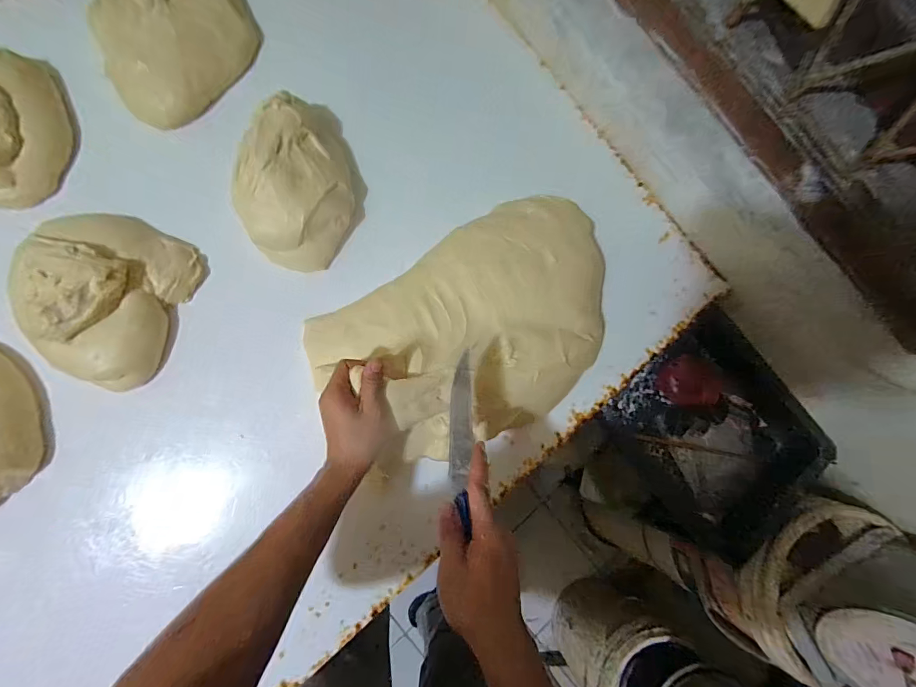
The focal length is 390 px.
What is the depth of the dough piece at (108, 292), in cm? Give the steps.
Edges: (12, 257), (174, 338)
Real size ≈ 22.3 cm
Size in the image = √((174 - 12)² + (338 - 257)²) = 181 px
Depth = focal length · real size / size in the image = 390 · 22.3 / 181 = 48.0 cm
